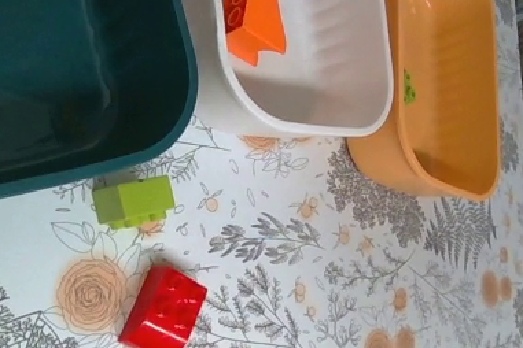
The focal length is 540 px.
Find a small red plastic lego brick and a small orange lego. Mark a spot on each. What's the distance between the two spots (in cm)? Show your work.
Small red plastic lego brick: pixel (161, 321), depth ≈ 29.5 cm
Small orange lego: pixel (253, 15), depth ≈ 34.7 cm
Offset across the image ≈ 19.5 cm
Depth offset = 34.7 - 29.5 = 5.2 cm
Distance = √(offset across the image² + depth offset²) = √(19.5² + 5.2²) = 20.2 cm
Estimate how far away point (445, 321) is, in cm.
52.6
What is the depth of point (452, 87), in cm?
53.6
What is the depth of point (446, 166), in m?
0.523
